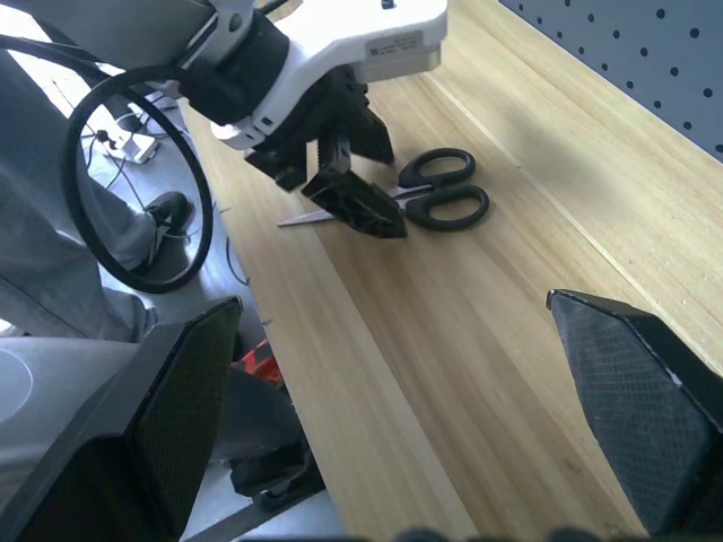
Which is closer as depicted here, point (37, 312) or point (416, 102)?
point (416, 102)

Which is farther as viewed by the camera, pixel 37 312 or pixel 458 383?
pixel 37 312

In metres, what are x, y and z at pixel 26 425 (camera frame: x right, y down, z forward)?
(-0.194, 0.091, 0.258)

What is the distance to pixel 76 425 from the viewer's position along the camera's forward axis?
2.43 inches

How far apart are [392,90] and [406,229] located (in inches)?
5.18

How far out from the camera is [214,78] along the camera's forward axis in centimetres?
18.4

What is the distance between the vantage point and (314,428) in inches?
9.04

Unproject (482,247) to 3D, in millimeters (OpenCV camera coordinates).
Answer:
(75, -13, 261)

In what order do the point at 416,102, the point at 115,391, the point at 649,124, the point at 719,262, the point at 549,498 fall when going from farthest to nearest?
1. the point at 416,102
2. the point at 649,124
3. the point at 719,262
4. the point at 549,498
5. the point at 115,391

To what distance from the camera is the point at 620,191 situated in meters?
0.263

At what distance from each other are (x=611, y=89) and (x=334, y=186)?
0.220 metres

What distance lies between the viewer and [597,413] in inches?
3.34

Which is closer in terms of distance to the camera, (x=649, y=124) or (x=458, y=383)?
(x=458, y=383)

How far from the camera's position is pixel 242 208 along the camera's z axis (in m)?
0.312

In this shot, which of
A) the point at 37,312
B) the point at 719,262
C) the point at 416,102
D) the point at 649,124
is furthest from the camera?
the point at 37,312

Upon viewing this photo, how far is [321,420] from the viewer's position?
0.231 meters

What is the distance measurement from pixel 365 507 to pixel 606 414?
0.158m

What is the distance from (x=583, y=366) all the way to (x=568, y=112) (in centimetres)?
26.4

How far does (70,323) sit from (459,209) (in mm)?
820

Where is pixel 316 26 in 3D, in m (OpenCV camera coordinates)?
(-0.017, -0.107, 0.193)

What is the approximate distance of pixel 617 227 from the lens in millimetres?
251

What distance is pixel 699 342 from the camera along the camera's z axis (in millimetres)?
216

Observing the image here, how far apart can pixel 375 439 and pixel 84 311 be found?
80.8 centimetres
